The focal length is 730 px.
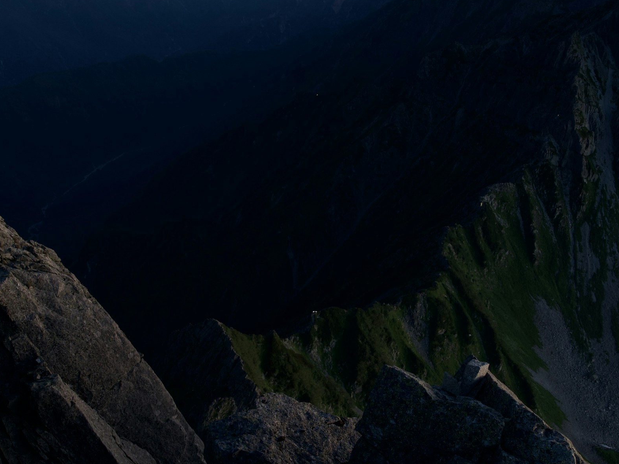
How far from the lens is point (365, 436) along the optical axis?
1434 cm

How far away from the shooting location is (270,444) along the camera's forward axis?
1939cm

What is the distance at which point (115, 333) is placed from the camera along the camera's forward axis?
109ft

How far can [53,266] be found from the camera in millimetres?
33367

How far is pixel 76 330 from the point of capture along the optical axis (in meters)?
31.5

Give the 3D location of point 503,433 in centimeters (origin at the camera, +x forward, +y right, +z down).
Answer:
(1344, 365, 380)

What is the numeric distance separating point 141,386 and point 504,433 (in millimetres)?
22410

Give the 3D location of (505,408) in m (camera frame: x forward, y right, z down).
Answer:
(14.26, 3.89, 3.53)

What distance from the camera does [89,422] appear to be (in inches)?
1140

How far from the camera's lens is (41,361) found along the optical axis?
98.1 feet

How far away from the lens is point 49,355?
30432mm

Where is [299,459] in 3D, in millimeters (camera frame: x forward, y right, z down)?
(19528, -242, 6200)

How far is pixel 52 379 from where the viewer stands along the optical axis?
29321mm
